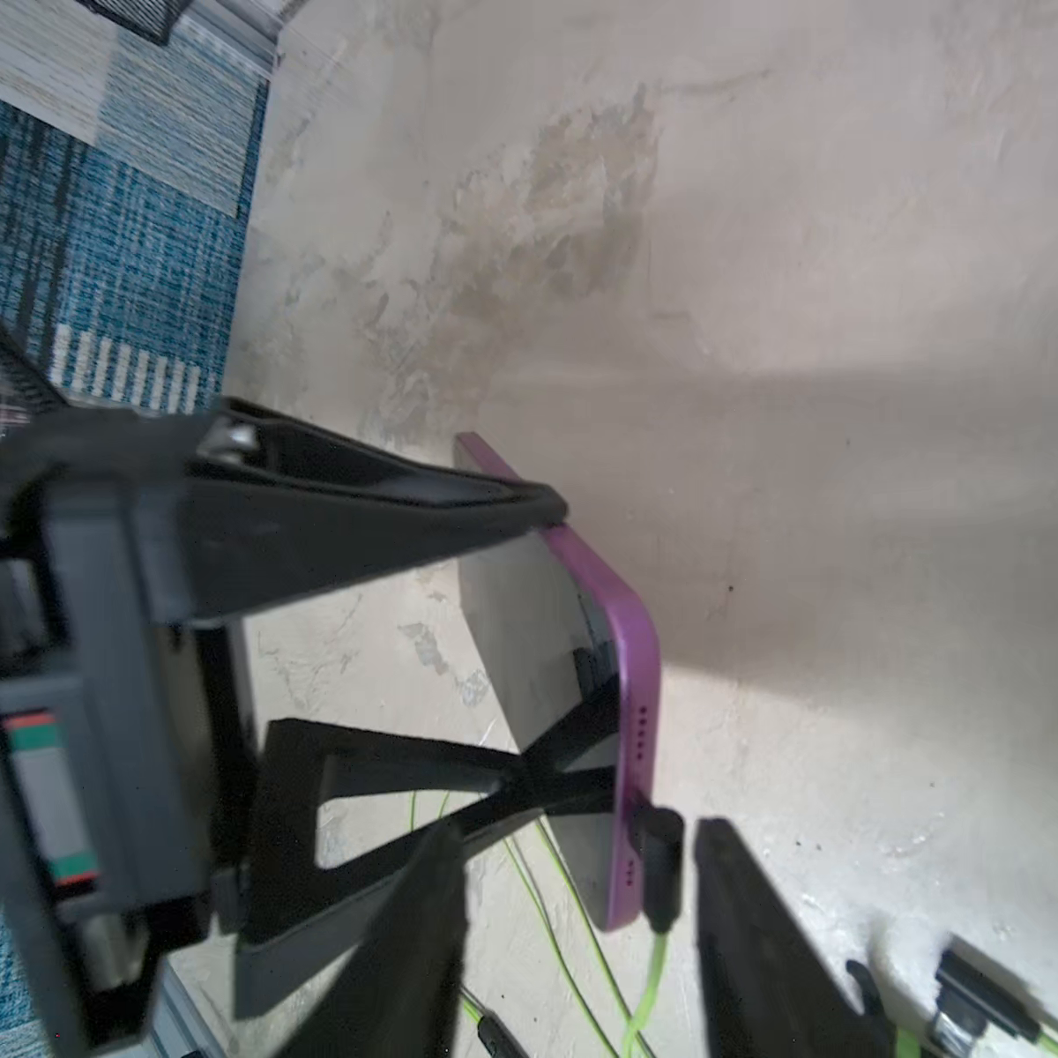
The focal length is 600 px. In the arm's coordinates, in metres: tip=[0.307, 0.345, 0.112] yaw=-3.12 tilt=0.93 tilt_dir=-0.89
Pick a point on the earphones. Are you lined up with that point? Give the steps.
Earphones: at (662, 882)
Spot straight below the gripper: (638, 842)
Error right in the image ≈ 0.002 m
Error up in the image ≈ -0.007 m
Image right, in the arm's axes = (cos(yaw), sin(yaw)) = (cos(-3.12), sin(-3.12)) = (-1.000, -0.022)
Image up, in the arm's axes = (-sin(yaw), cos(yaw)) = (0.022, -1.000)
Move = error right · image right + error up · image up = 0.002 · (-1.000, -0.022) + (-0.007) · (0.022, -1.000) = (-0.002, 0.007) m
Target = tip + move = (0.307, 0.345) + (-0.002, 0.007) = (0.305, 0.352) m
Length of the move = √((-0.002)² + 0.007²) = 0.007 m
Lined up (within 0.02 m)? 0.007 < 0.02, so yes
